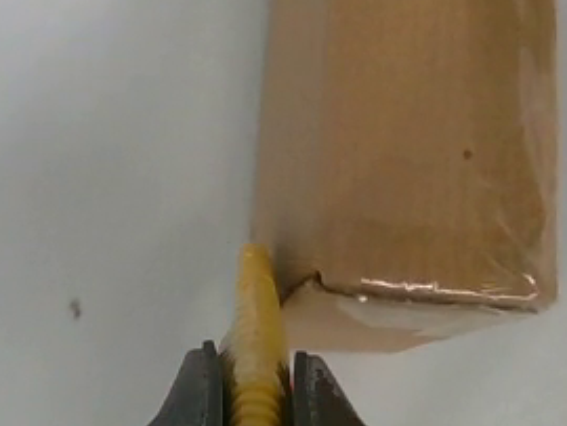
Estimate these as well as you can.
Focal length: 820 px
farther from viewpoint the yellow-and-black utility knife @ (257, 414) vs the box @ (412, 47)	the box
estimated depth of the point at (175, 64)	27.9 centimeters
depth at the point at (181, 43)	28.1 centimeters
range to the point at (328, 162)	17.2 centimeters
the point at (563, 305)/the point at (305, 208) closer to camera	the point at (305, 208)
